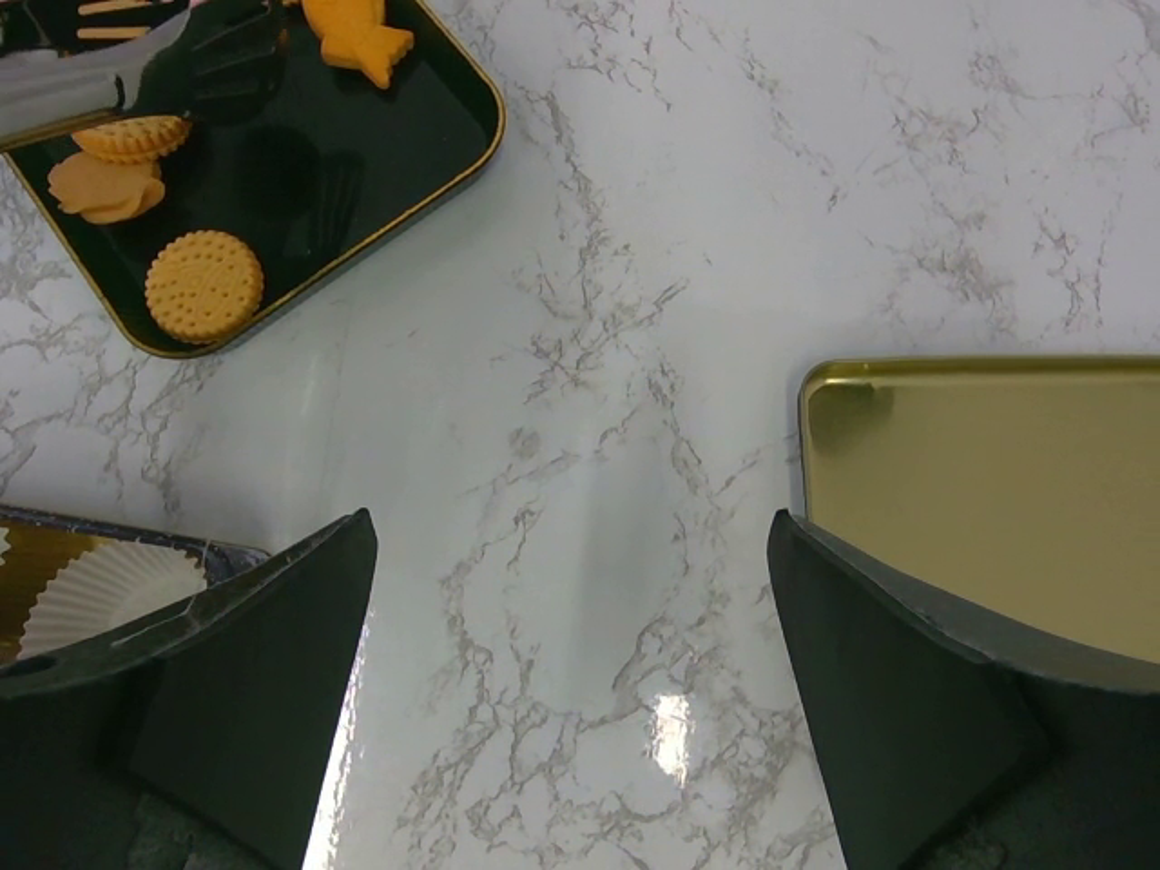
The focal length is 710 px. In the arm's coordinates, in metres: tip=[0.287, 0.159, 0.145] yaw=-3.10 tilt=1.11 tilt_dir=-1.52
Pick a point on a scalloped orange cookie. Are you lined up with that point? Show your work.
Scalloped orange cookie: at (203, 281)
Spot straight below the gripper: (580, 570)
Gap right in the picture ≈ -0.153 m
Gap up in the picture ≈ 0.117 m
Picture right, in the arm's axes = (cos(yaw), sin(yaw)) = (cos(-3.10), sin(-3.10)) = (-0.999, -0.042)
Picture up, in the arm's axes = (-sin(yaw), cos(yaw)) = (0.042, -0.999)
Move = gap right × picture right + gap up × picture up = -0.153 × (-0.999, -0.042) + 0.117 × (0.042, -0.999) = (0.158, -0.110) m
Goal = tip + move = (0.287, 0.159) + (0.158, -0.110) = (0.445, 0.049) m
Distance to move = √(0.158² + (-0.110)²) = 0.193 m
Lined up (within 0.02 m)? 0.193 ≥ 0.02, so no
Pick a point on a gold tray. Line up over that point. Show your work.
Gold tray: at (997, 479)
Spot straight below the gripper: (580, 570)
Gap right in the picture ≈ 0.168 m
Gap up in the picture ≈ 0.034 m
Picture right, in the arm's axes = (cos(yaw), sin(yaw)) = (cos(-3.10), sin(-3.10)) = (-0.999, -0.042)
Picture up, in the arm's axes = (-sin(yaw), cos(yaw)) = (0.042, -0.999)
Move = gap right × picture right + gap up × picture up = 0.168 × (-0.999, -0.042) + 0.034 × (0.042, -0.999) = (-0.166, -0.041) m
Goal = tip + move = (0.287, 0.159) + (-0.166, -0.041) = (0.121, 0.118) m
Distance to move = √((-0.166)² + (-0.041)²) = 0.171 m
Lined up before moving (within 0.02 m)? 0.171 ≥ 0.02, so no
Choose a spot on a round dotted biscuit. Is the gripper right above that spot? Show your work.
Round dotted biscuit: at (135, 140)
Spot straight below the gripper: (580, 570)
Gap right in the picture ≈ -0.184 m
Gap up in the picture ≈ 0.176 m
Picture right, in the arm's axes = (cos(yaw), sin(yaw)) = (cos(-3.10), sin(-3.10)) = (-0.999, -0.042)
Picture up, in the arm's axes = (-sin(yaw), cos(yaw)) = (0.042, -0.999)
Move = gap right × picture right + gap up × picture up = -0.184 × (-0.999, -0.042) + 0.176 × (0.042, -0.999) = (0.191, -0.168) m
Goal = tip + move = (0.287, 0.159) + (0.191, -0.168) = (0.478, -0.009) m
Distance to move = √(0.191² + (-0.168)²) = 0.254 m
Lined up (within 0.02 m)? 0.254 ≥ 0.02, so no
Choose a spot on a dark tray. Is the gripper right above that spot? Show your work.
Dark tray: at (345, 158)
Spot straight below the gripper: (580, 570)
Gap right in the picture ≈ -0.103 m
Gap up in the picture ≈ 0.180 m
Picture right, in the arm's axes = (cos(yaw), sin(yaw)) = (cos(-3.10), sin(-3.10)) = (-0.999, -0.042)
Picture up, in the arm's axes = (-sin(yaw), cos(yaw)) = (0.042, -0.999)
Move = gap right × picture right + gap up × picture up = -0.103 × (-0.999, -0.042) + 0.180 × (0.042, -0.999) = (0.110, -0.175) m
Goal = tip + move = (0.287, 0.159) + (0.110, -0.175) = (0.397, -0.016) m
Distance to move = √(0.110² + (-0.175)²) = 0.207 m
Lined up (within 0.02 m)? 0.207 ≥ 0.02, so no
